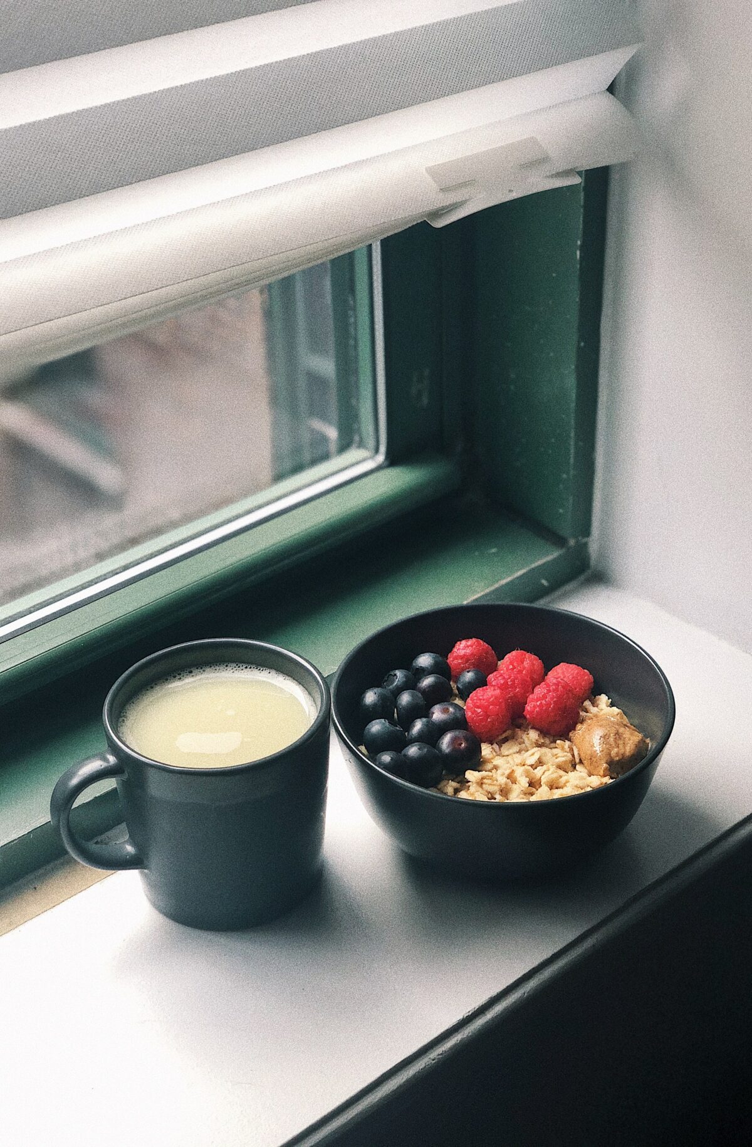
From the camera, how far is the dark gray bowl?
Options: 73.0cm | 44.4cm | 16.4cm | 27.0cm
73.0cm
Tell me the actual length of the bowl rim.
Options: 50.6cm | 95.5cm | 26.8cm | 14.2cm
14.2cm
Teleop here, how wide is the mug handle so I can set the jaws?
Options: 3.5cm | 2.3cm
3.5cm
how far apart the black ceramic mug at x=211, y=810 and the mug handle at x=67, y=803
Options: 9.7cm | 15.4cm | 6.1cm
6.1cm
